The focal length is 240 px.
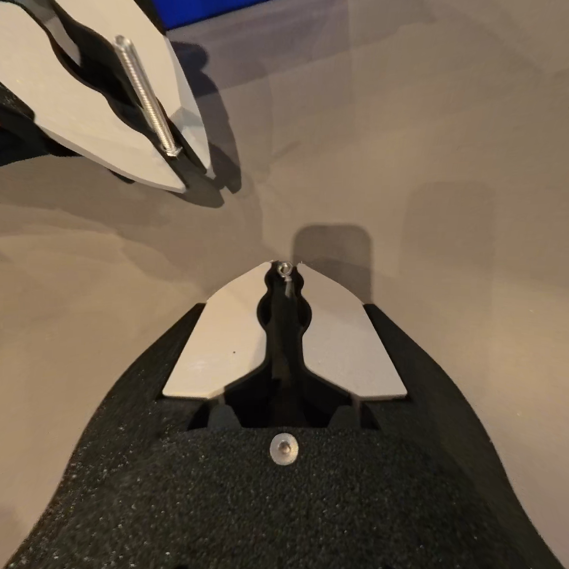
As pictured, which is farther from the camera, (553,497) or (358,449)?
(553,497)

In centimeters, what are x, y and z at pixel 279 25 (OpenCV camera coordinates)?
(-0.4, -22.1, 20.4)

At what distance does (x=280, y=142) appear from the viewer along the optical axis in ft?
0.57

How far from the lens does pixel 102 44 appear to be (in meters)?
0.10

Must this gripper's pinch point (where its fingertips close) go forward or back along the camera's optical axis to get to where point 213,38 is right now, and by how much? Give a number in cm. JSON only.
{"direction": "forward", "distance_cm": 6.1}

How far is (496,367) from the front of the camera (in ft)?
0.42

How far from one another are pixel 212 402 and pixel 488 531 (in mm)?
57

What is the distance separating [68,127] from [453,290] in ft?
0.66

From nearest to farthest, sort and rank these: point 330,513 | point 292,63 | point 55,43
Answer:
point 330,513, point 55,43, point 292,63

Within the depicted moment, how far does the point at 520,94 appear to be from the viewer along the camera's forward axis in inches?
6.75

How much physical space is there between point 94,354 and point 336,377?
14.7cm

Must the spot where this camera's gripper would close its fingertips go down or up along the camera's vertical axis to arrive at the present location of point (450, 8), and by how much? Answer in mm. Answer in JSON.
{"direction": "up", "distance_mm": 218}

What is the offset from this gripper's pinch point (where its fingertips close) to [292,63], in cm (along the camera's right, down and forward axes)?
(0.6, -16.8, 4.9)

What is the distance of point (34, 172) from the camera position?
17.8 centimetres

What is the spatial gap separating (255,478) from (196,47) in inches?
11.52

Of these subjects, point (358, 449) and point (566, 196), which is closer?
point (358, 449)

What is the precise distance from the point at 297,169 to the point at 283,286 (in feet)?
0.28

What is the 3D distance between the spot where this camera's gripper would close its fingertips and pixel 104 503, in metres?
0.12

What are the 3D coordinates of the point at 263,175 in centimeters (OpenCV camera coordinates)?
(-1.4, -7.6, 16.7)

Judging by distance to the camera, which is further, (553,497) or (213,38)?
(213,38)

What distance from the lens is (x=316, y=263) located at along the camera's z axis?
14.8 centimetres

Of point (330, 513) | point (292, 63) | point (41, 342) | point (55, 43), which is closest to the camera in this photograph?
point (330, 513)

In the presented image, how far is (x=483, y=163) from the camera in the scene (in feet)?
0.52

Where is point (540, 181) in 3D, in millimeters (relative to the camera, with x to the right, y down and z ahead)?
(164, -66, 153)

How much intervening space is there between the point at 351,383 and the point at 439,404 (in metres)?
0.02

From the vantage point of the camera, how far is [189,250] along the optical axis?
0.15m

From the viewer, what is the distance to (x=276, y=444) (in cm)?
5.0
